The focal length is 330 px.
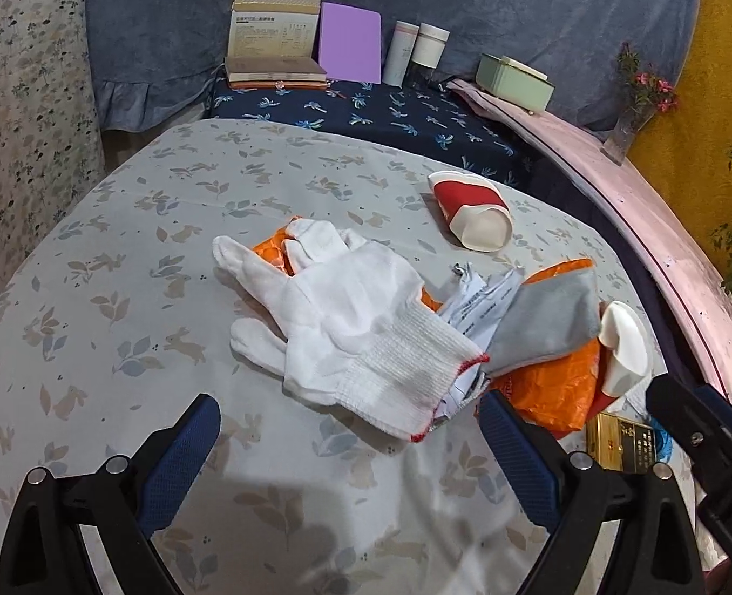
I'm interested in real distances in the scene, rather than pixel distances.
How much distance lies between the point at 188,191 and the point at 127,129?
1.845 ft

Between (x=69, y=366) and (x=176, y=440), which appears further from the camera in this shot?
(x=69, y=366)

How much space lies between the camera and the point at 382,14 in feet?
2.08

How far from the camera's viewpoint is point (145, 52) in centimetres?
44.8

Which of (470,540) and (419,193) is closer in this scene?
(470,540)

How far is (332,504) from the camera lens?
13.9 cm

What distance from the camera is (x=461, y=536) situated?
0.14 metres

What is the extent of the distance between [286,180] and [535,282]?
0.24 metres

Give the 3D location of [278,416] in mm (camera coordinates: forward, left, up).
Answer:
(161, 45, -62)

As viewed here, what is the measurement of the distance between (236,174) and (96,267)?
0.17 metres

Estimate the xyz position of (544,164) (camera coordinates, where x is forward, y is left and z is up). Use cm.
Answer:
(67.6, -43.8, 32.0)

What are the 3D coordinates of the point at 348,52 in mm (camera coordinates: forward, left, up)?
(651, 34, 600)

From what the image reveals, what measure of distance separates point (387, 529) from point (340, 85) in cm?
78.8

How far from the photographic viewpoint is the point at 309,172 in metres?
0.32

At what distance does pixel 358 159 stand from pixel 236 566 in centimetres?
38.4

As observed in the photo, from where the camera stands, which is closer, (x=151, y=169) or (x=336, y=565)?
(x=336, y=565)

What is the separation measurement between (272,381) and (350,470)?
6.3 cm

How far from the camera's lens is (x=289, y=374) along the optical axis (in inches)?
6.30

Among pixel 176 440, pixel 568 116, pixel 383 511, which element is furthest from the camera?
pixel 568 116

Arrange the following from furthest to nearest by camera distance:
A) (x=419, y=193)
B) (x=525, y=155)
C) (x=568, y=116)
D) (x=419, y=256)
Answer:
(x=568, y=116)
(x=525, y=155)
(x=419, y=193)
(x=419, y=256)

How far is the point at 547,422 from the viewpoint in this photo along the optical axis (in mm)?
139

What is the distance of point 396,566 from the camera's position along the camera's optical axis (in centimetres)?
12.3

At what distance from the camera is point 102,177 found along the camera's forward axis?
1.627 ft
